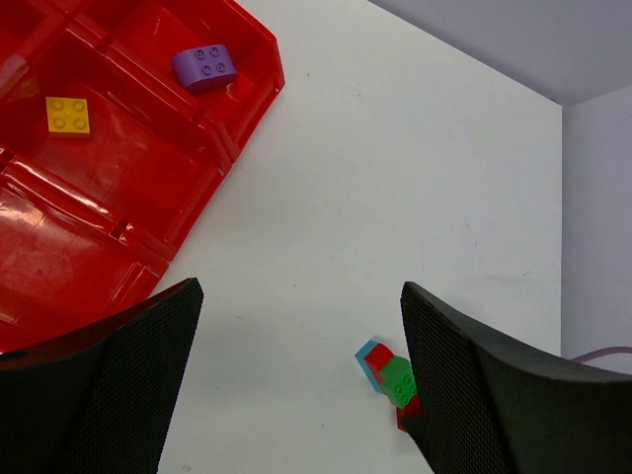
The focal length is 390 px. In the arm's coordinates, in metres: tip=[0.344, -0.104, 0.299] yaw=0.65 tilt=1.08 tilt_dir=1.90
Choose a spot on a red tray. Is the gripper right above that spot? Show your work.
Red tray: at (100, 209)
Going straight down, the gripper lands at: (168, 283)
Error right in the image ~ -0.068 m
Error up in the image ~ 0.056 m
Image right, in the arm's axes = (cos(yaw), sin(yaw)) = (cos(0.65), sin(0.65)) = (0.796, 0.605)
Image up, in the arm's axes = (-sin(yaw), cos(yaw)) = (-0.605, 0.796)
Move = error right * image right + error up * image up = -0.068 * (0.796, 0.605) + 0.056 * (-0.605, 0.796) = (-0.088, 0.003) m
Target = tip + move = (0.344, -0.104) + (-0.088, 0.003) = (0.256, -0.101) m
Length of the move = sqrt((-0.088)**2 + 0.003**2) = 0.088 m
Lined up (within 0.02 m)? 0.088 >= 0.02, so no
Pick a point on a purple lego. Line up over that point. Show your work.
Purple lego: at (202, 68)
Going straight down, the gripper lands at: (168, 283)
Error right in the image ~ 0.012 m
Error up in the image ~ 0.213 m
Image right, in the arm's axes = (cos(yaw), sin(yaw)) = (cos(0.65), sin(0.65)) = (0.796, 0.605)
Image up, in the arm's axes = (-sin(yaw), cos(yaw)) = (-0.605, 0.796)
Move = error right * image right + error up * image up = 0.012 * (0.796, 0.605) + 0.213 * (-0.605, 0.796) = (-0.119, 0.177) m
Target = tip + move = (0.344, -0.104) + (-0.119, 0.177) = (0.225, 0.073) m
Length of the move = sqrt((-0.119)**2 + 0.177**2) = 0.213 m
Lined up to begin with (within 0.02 m)? 0.213 >= 0.02, so no
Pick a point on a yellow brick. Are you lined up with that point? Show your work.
Yellow brick: at (66, 113)
Going straight down, the gripper lands at: (168, 283)
Error right in the image ~ -0.100 m
Error up in the image ~ 0.150 m
Image right, in the arm's axes = (cos(yaw), sin(yaw)) = (cos(0.65), sin(0.65)) = (0.796, 0.605)
Image up, in the arm's axes = (-sin(yaw), cos(yaw)) = (-0.605, 0.796)
Move = error right * image right + error up * image up = -0.100 * (0.796, 0.605) + 0.150 * (-0.605, 0.796) = (-0.170, 0.059) m
Target = tip + move = (0.344, -0.104) + (-0.170, 0.059) = (0.174, -0.045) m
Length of the move = sqrt((-0.170)**2 + 0.059**2) = 0.180 m
Lined up (within 0.02 m)? 0.180 >= 0.02, so no
